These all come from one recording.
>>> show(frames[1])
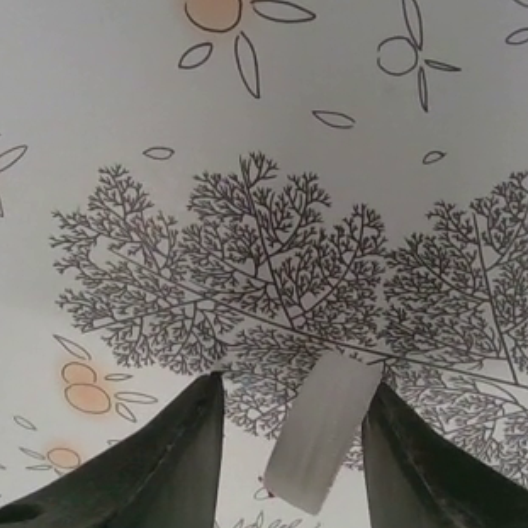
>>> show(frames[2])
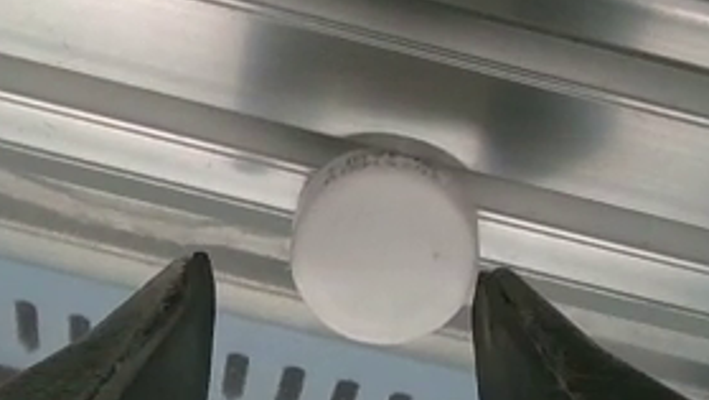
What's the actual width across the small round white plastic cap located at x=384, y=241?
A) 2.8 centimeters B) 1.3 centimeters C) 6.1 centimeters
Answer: A) 2.8 centimeters
